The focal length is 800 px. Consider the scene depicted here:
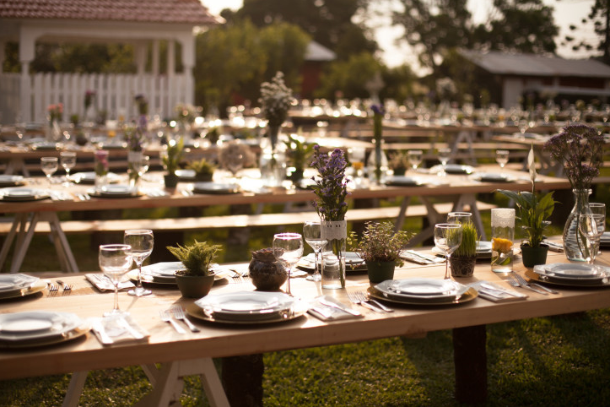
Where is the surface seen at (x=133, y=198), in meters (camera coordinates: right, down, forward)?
(-1.01, -0.03, 4.70)

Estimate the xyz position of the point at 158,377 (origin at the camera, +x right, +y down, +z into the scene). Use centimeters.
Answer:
(-46, 54, 248)

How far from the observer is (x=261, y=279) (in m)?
2.70

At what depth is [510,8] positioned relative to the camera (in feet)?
127

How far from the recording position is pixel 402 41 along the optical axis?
44.0 metres

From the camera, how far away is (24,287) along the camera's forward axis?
8.57ft

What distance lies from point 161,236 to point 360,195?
148 centimetres

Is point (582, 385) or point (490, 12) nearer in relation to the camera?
point (582, 385)

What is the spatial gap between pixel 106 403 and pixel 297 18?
41474 millimetres

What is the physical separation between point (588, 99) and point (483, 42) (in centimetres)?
2211

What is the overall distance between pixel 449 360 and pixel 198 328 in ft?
8.42

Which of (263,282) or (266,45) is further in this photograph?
(266,45)

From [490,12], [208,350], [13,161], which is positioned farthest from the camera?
[490,12]

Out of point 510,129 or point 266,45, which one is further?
point 266,45

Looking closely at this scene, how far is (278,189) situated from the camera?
5.27m

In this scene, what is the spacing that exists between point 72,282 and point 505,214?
5.32ft

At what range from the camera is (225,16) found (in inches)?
1754

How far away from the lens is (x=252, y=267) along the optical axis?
2.71 metres

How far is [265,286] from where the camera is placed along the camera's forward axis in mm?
2704

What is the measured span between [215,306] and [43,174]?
29.2ft

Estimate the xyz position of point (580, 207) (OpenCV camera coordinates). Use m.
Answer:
(1.10, 0.02, 3.17)

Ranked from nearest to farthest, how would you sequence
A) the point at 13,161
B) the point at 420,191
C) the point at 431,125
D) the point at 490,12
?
the point at 420,191 < the point at 13,161 < the point at 431,125 < the point at 490,12

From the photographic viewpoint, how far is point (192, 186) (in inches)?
208
